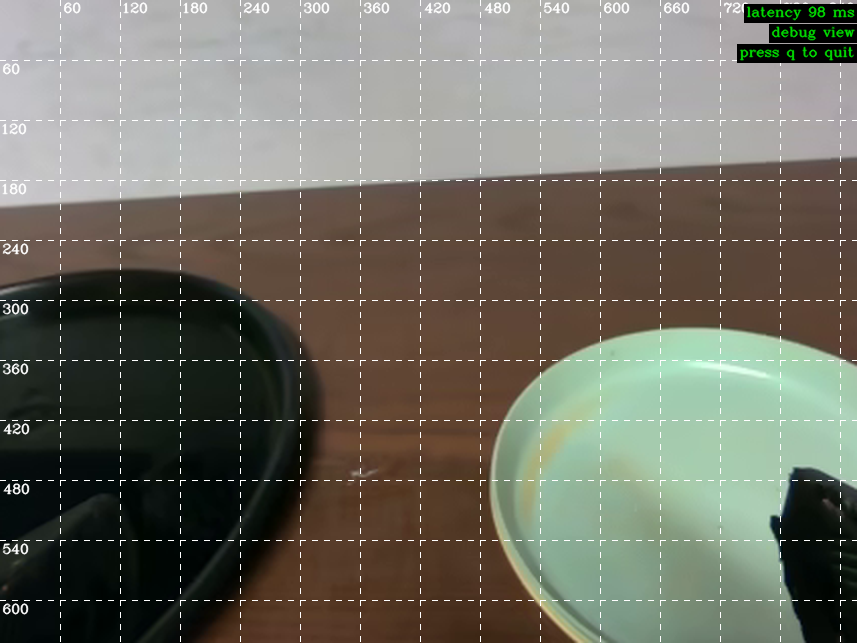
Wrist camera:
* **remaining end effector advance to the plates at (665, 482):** 16.0 centimeters
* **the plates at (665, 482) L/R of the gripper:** Right
